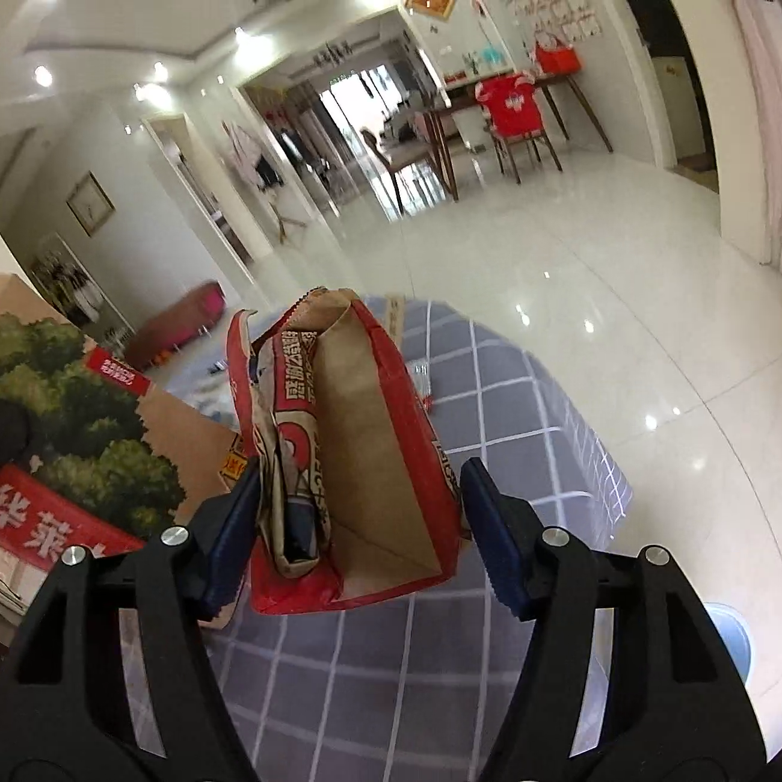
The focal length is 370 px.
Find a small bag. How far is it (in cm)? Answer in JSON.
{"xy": [359, 520], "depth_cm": 10.4}
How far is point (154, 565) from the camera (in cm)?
6.3
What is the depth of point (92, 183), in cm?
222.8
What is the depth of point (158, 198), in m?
2.41
